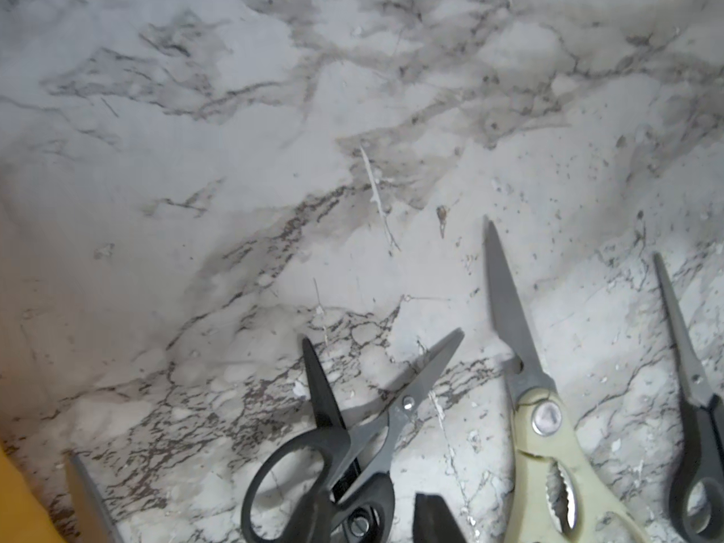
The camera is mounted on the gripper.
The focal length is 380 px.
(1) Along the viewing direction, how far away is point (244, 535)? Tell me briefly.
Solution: The camera's distance to point (244, 535) comes out to 14.7 cm.
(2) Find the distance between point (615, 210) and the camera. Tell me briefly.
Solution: The range from the camera to point (615, 210) is 19.3 cm.
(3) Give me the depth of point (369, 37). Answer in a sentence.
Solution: From where the picture was taken, point (369, 37) is about 18.0 cm away.
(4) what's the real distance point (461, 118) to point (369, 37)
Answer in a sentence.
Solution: Taking depth into account, point (461, 118) and point (369, 37) are 5.4 cm apart.
